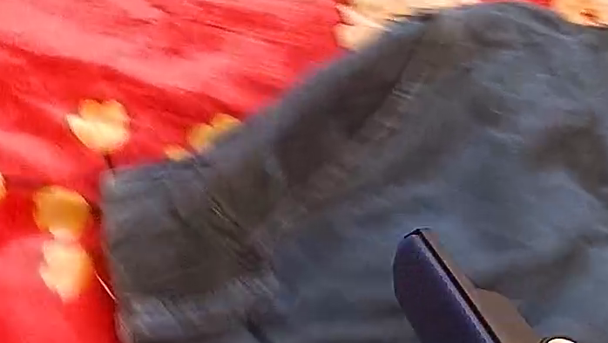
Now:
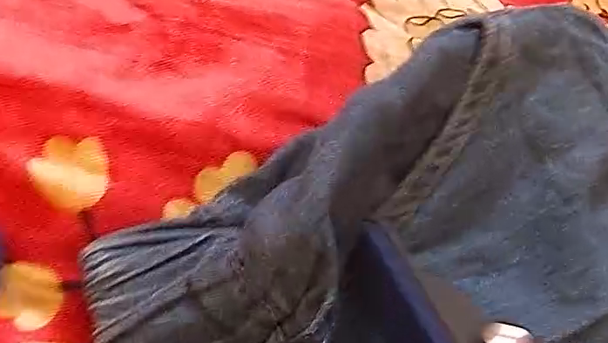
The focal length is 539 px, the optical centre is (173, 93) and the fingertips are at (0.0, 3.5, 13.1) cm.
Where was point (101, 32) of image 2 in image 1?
[126, 26]
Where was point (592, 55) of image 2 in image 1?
[544, 43]
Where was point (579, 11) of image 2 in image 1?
[545, 7]
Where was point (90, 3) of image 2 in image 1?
[119, 4]
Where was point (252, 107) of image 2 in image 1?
[238, 81]
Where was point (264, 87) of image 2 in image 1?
[250, 67]
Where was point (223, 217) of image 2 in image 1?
[203, 160]
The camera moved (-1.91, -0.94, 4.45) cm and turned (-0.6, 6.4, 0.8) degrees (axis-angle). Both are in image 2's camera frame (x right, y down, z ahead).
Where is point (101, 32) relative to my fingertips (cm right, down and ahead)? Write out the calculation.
In image 1: (126, 26)
Lens distortion: small
Corrected for the turn = (126, 26) rotated by (0.6, -6.4, -0.8) degrees = (63, 20)
Disparity in x = 63 - 101 = -38 px
Pixels from centre = 63 - 173 = -110 px
Depth = (focal length * move right - pixels from centre * move ahead) / disparity = (539 * (-1.91) - (-110) * 4.45) / (-38) = (-1029.49 - (-489.5)) / (-38) = -539.99 / (-38) = 14.2 cm
Right of the camera = (x - centre x) * depth / focal length = (101 - 173) * 14.2 / 539 = -1.9 cm
Down from the camera = (y - centre y) * depth / focal length = (32 - 93) * 14.2 / 539 = -1.6 cm
From the fingertips = (right, down, depth) - fingertips = (-1.9, -1.6, 14.2) - (0.0, 3.5, 13.1) = (-1.9, -5.1, 1.1) cm
Between the fingers? no
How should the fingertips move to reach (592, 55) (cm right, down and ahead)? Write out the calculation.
In image 1: (544, 43)
Lens distortion: too large to triangulate
Depth ≈ 13.6 cm
Right of the camera ≈ 13.7 cm
Down from the camera ≈ -1.2 cm
From the fingertips = (right, down, depth) - fingertips = (13.7, -1.2, 13.6) - (0.0, 3.5, 13.1) = (13.7, -4.7, 0.5) cm
Between the fingers? no
